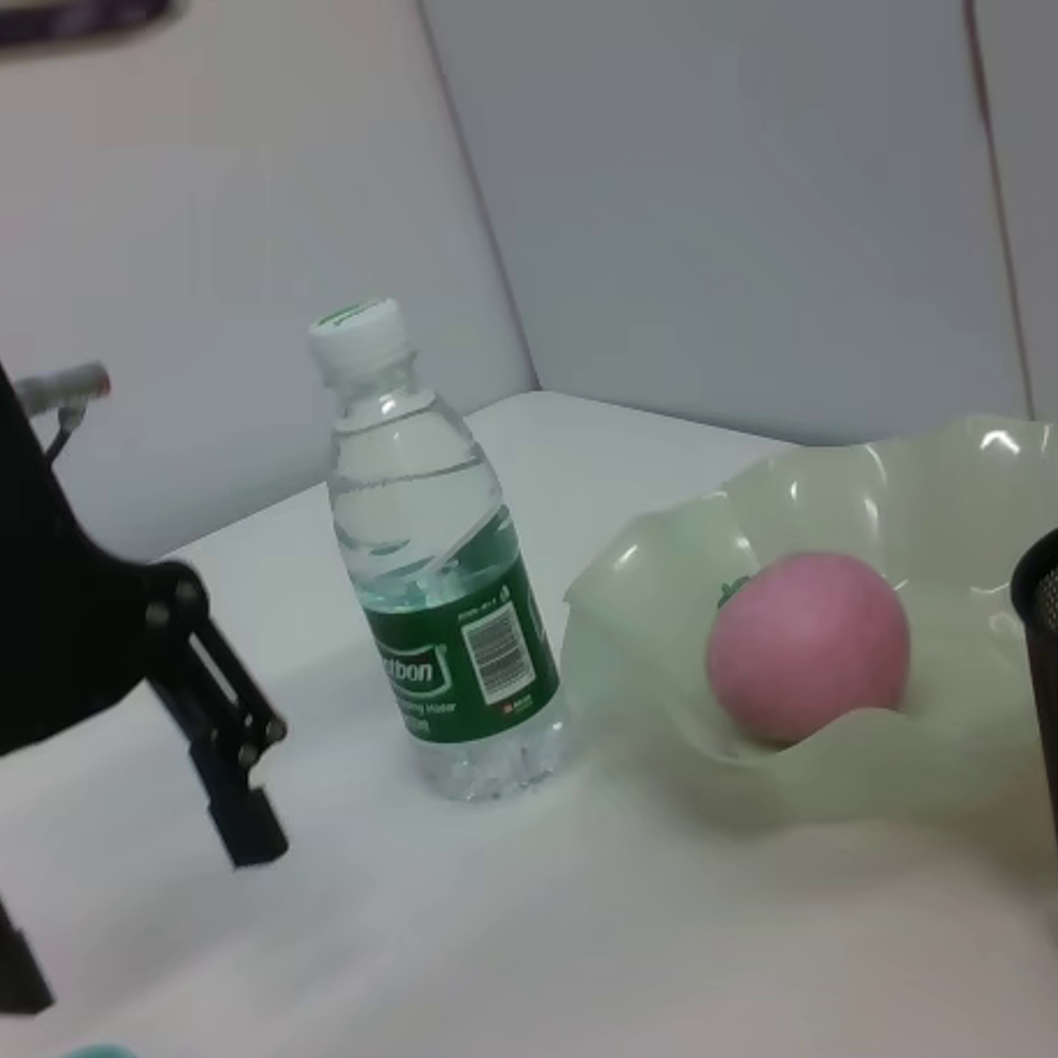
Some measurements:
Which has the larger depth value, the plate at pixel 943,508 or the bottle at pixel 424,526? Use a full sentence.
Comparing the bottle at pixel 424,526 and the plate at pixel 943,508, the more distant object is the plate.
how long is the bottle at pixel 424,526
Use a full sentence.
Tip to tip, the bottle at pixel 424,526 measures about 7.0 in.
